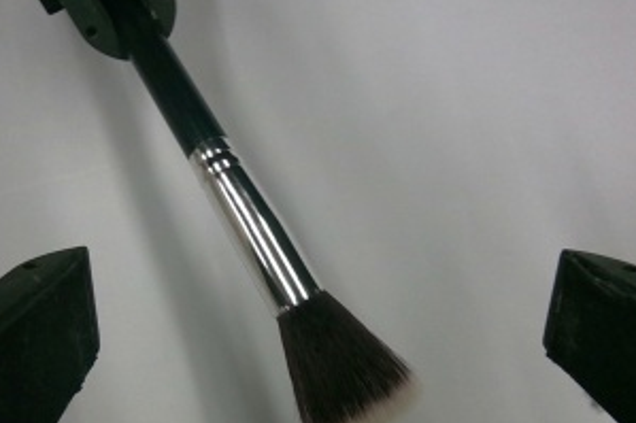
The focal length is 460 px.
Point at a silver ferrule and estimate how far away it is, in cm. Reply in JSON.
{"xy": [288, 285], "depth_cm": 10.3}
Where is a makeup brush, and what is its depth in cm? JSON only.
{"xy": [354, 383], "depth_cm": 9.3}
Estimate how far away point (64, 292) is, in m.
0.08
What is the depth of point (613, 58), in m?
0.19
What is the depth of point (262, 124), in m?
0.17
